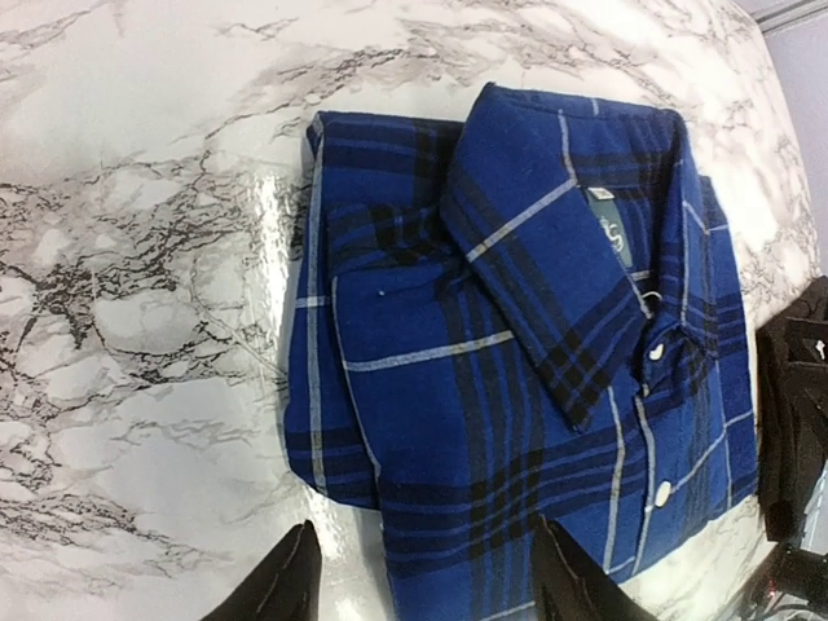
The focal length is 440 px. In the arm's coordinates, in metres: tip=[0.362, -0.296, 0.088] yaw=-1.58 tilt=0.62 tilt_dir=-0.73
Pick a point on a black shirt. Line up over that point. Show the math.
Black shirt: at (792, 343)
Spot straight below the gripper: (359, 479)
Offset right in the picture ≈ 0.409 m
Offset up in the picture ≈ 0.028 m
Picture right, in the arm's axes = (cos(yaw), sin(yaw)) = (cos(-1.58), sin(-1.58)) = (-0.009, -1.000)
Picture up, in the arm's axes = (-sin(yaw), cos(yaw)) = (1.000, -0.009)
Move = offset right · picture right + offset up · picture up = 0.409 · (-0.009, -1.000) + 0.028 · (1.000, -0.009) = (0.024, -0.409) m
Target = tip + move = (0.362, -0.296) + (0.024, -0.409) = (0.386, -0.705) m
Distance to move = √(0.024² + (-0.409)²) = 0.410 m
Already lined up (within 0.02 m)? 0.410 ≥ 0.02, so no
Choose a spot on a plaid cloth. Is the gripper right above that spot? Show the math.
Plaid cloth: at (493, 374)
Spot straight below the gripper: (359, 479)
Offset right in the picture ≈ 0.041 m
Offset up in the picture ≈ 0.035 m
Picture right, in the arm's axes = (cos(yaw), sin(yaw)) = (cos(-1.58), sin(-1.58)) = (-0.009, -1.000)
Picture up, in the arm's axes = (-sin(yaw), cos(yaw)) = (1.000, -0.009)
Move = offset right · picture right + offset up · picture up = 0.041 · (-0.009, -1.000) + 0.035 · (1.000, -0.009) = (0.035, -0.041) m
Target = tip + move = (0.362, -0.296) + (0.035, -0.041) = (0.397, -0.337) m
Distance to move = √(0.035² + (-0.041)²) = 0.054 m
Lined up (within 0.02 m)? 0.054 ≥ 0.02, so no
